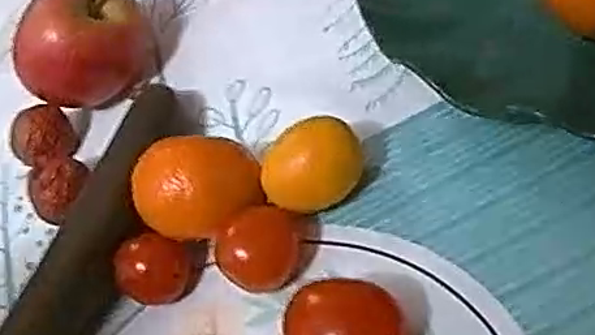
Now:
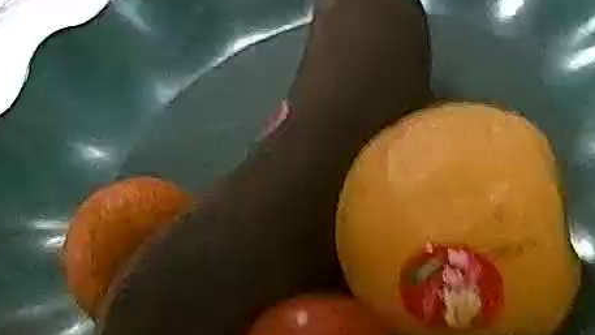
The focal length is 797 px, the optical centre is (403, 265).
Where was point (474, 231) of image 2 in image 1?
out of view
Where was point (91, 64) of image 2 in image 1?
out of view
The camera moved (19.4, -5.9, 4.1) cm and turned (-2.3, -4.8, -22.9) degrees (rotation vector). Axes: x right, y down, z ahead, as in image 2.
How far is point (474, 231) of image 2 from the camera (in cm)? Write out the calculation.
In image 1: out of view, so can't triangulate
Estimated depth ~ 14.9 cm
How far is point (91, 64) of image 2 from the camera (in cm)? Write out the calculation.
In image 1: out of view, so can't triangulate
Estimated depth ~ 26.6 cm
